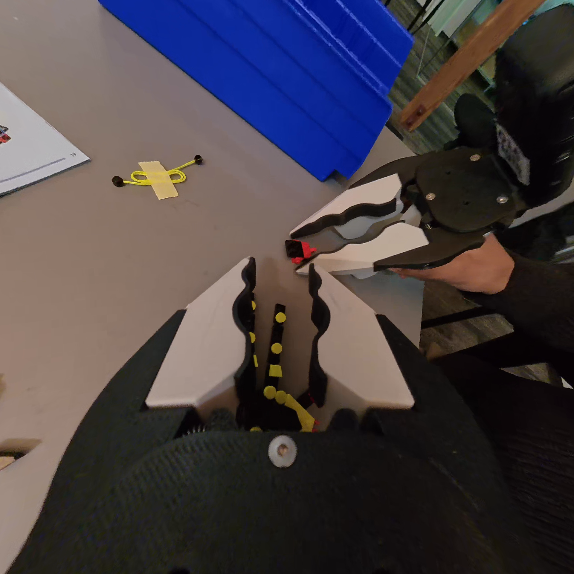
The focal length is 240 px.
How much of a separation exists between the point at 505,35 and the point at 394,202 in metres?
2.645

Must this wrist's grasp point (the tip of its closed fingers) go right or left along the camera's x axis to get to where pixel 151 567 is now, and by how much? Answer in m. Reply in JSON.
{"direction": "left", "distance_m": 0.021}

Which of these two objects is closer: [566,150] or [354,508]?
[354,508]

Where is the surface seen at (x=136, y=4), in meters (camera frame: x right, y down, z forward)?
(-0.131, -0.246, 0.209)

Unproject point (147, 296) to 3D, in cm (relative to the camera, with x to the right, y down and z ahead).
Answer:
(-9.2, 0.6, 15.8)

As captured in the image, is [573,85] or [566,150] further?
[566,150]

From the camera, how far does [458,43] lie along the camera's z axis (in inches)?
158.26

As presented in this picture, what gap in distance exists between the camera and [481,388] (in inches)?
10.16

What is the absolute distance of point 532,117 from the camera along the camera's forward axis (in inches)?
4.37

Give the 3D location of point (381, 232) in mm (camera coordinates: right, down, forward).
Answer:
(74, -42, 187)

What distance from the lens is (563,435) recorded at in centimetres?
18.5

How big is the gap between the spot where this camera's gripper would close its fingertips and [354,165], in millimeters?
163

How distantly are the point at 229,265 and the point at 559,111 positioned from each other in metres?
0.196

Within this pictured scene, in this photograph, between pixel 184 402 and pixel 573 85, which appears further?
pixel 573 85

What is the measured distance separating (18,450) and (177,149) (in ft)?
0.720

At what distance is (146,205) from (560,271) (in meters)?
0.383

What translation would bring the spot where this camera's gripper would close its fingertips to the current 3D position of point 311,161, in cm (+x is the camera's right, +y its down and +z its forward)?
(2.7, -12.4, 11.3)

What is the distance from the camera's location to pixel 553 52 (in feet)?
0.319

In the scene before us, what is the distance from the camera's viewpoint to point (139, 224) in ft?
0.562

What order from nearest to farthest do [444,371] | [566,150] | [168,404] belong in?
[168,404], [566,150], [444,371]

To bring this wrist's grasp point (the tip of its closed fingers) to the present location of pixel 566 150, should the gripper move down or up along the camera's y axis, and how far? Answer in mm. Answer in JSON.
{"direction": "up", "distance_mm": 56}

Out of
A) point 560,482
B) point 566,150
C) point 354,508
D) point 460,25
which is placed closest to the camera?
point 354,508

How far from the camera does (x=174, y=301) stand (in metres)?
0.164

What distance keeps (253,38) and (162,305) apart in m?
0.224

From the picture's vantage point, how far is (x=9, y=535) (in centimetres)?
10.2

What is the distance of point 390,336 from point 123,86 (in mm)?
283

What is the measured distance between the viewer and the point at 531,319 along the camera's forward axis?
25.8 centimetres
